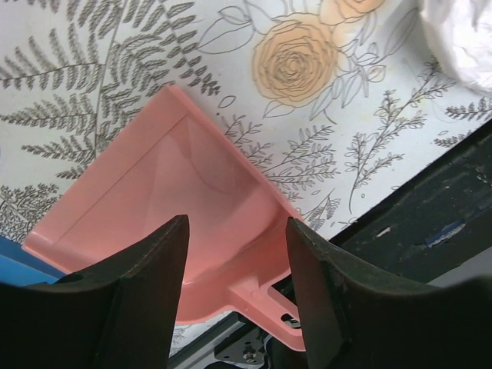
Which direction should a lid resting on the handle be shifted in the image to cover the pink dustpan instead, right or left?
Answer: left
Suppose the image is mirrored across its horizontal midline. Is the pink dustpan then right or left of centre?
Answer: left
